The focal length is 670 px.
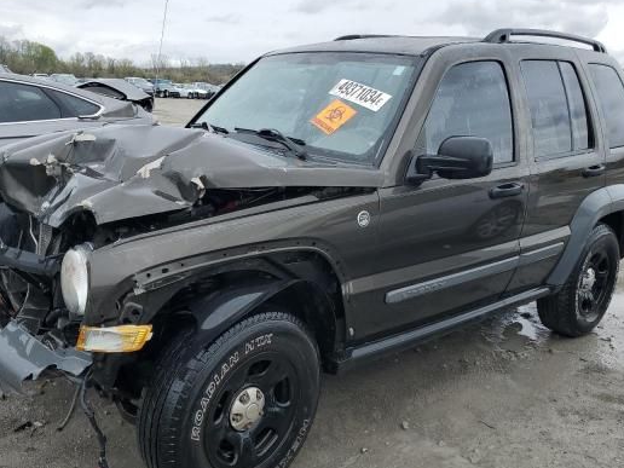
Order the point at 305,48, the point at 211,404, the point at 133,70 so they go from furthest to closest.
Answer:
the point at 133,70 → the point at 305,48 → the point at 211,404

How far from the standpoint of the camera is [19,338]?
8.15 ft

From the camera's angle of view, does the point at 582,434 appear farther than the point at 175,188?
Yes

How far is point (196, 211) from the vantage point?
252cm

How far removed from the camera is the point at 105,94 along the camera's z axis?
24.4 ft

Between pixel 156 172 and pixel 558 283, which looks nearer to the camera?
pixel 156 172

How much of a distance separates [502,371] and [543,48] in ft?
6.50

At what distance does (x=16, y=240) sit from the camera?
274 centimetres

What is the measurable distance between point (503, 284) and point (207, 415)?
2089 mm

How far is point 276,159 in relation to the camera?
2.90 m

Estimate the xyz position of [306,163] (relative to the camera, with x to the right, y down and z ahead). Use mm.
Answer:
(-24, -305, 2910)

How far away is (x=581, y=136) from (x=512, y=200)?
94 cm

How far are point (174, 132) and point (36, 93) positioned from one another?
12.6ft

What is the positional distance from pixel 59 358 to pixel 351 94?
1.87m

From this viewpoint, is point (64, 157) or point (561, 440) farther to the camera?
point (561, 440)

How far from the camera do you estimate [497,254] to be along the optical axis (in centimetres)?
369

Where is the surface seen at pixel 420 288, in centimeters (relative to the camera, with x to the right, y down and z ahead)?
(53, 27, 328)

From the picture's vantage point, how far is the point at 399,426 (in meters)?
3.42

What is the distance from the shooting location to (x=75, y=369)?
2284mm

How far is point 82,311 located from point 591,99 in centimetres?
351

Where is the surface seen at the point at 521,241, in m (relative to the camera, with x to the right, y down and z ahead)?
(1.20, 0.04, 3.84)

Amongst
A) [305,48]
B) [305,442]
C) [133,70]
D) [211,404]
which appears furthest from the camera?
[133,70]

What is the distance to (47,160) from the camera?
104 inches
